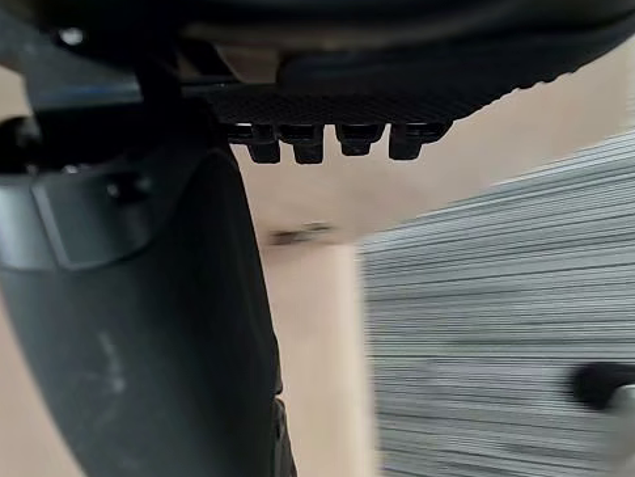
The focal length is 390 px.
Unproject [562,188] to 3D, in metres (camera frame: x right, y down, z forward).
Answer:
(0.348, -0.072, 0.547)

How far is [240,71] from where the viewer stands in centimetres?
5.7

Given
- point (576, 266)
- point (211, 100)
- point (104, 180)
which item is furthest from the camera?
point (576, 266)

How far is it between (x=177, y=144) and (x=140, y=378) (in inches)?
1.18

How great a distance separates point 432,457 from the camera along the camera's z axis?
608 mm

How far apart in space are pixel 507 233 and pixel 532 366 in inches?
7.60

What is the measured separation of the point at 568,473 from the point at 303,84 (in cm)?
64.4

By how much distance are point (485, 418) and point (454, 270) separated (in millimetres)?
223

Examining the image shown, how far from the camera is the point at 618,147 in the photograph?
0.513 m

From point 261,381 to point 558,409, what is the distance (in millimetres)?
600

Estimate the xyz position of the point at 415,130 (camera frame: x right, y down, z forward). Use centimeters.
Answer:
(2.7, -3.0, 10.9)

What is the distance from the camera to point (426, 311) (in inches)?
25.40

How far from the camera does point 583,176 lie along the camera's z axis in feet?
1.751

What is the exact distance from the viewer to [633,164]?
0.502 m

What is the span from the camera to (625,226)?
499 millimetres

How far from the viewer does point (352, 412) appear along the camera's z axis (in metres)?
0.646

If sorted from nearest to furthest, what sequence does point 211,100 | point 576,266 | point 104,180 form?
point 104,180, point 211,100, point 576,266

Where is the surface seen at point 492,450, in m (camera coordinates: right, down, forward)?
(0.254, 0.307, 0.558)

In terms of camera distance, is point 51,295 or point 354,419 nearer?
point 51,295

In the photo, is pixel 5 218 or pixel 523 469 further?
pixel 523 469

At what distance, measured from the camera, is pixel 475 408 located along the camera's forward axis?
1.902 feet

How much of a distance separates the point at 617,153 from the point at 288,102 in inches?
23.94

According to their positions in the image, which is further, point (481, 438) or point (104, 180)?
point (481, 438)
